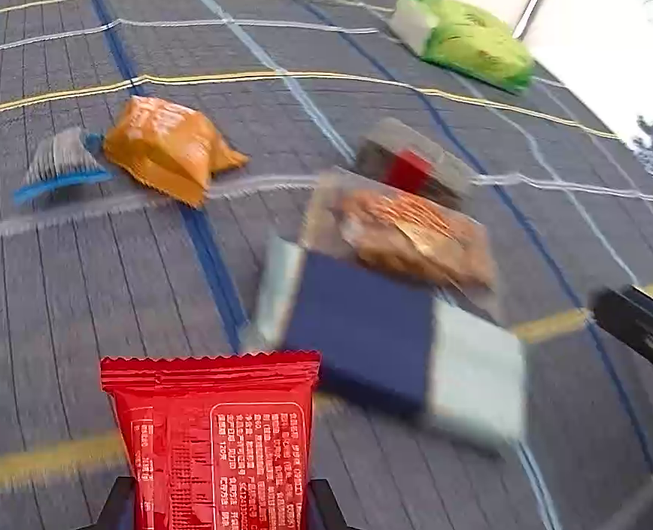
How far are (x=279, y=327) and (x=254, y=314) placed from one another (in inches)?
0.88

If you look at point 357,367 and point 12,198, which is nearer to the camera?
point 357,367

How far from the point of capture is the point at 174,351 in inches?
6.17

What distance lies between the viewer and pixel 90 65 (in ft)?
0.885

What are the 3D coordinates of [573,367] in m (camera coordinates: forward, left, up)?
(0.225, -0.138, -0.046)

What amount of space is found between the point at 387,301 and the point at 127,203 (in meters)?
0.121

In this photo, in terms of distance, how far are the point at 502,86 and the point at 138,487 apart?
19.70 inches

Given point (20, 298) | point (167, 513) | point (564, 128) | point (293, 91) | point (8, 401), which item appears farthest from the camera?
point (564, 128)

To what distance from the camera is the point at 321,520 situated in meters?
0.086

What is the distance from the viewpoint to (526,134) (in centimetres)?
40.1

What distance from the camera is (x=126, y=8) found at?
0.347 meters

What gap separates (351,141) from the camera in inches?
11.02

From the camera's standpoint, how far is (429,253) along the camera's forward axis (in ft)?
0.678

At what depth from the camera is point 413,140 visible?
0.830ft

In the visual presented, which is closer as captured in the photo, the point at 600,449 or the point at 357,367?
the point at 357,367

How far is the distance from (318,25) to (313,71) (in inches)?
4.62

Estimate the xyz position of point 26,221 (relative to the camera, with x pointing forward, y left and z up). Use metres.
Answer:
(0.174, 0.129, 0.026)

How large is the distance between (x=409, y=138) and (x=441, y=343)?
125mm

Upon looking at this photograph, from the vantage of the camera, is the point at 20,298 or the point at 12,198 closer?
the point at 20,298

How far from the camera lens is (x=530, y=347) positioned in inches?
8.69

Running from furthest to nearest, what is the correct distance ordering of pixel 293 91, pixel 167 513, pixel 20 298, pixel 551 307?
pixel 293 91 > pixel 551 307 > pixel 20 298 > pixel 167 513

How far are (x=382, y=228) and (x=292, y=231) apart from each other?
0.041 metres

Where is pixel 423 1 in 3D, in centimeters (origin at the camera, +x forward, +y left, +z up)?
(41.4, -11.2, 27.3)
